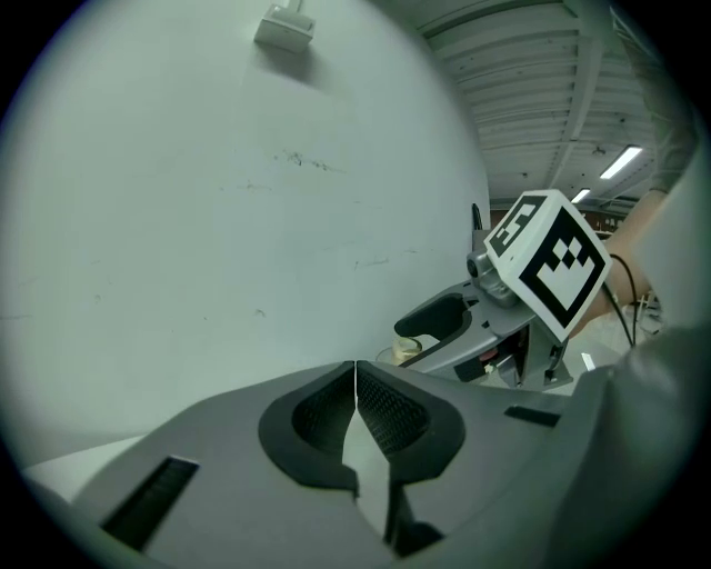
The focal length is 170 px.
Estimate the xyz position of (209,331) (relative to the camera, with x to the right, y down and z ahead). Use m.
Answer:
(-0.157, 0.051, 0.143)

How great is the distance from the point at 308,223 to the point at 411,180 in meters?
0.295

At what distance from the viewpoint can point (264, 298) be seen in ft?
0.600

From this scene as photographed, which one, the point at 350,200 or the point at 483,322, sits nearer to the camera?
the point at 483,322

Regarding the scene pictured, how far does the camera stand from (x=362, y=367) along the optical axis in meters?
0.097

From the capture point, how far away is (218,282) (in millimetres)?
147

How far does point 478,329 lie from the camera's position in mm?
101

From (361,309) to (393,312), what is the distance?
102 mm

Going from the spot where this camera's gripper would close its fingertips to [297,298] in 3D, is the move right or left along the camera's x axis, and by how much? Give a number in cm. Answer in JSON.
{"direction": "left", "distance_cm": 8.4}

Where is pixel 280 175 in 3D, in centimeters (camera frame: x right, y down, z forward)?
(-9.1, -13.3, 17.2)

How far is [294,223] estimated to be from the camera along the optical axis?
0.643 ft

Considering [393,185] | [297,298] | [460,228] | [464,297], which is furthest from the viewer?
[460,228]

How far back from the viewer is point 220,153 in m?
0.123

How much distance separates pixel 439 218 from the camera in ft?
1.545

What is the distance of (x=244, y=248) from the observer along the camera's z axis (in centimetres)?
16.1

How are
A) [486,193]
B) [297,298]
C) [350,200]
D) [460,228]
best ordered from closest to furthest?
[297,298] → [350,200] → [460,228] → [486,193]

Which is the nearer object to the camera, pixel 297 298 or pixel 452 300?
pixel 452 300

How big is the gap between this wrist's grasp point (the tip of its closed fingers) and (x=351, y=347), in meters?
0.188

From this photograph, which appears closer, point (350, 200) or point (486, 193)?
point (350, 200)

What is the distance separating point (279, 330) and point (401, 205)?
33.2cm

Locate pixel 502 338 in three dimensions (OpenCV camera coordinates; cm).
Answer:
(9.3, 3.4, 8.3)

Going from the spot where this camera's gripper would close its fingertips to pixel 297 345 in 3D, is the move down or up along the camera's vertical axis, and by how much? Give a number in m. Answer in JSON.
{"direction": "down", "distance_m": 0.031}

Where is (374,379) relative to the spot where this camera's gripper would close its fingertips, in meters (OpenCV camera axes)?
(0.003, 0.000, -0.024)

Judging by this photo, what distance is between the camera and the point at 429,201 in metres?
0.419

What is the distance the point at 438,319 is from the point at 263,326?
0.211 m

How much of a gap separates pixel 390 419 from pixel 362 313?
8.71 inches

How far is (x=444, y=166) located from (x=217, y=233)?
688 mm
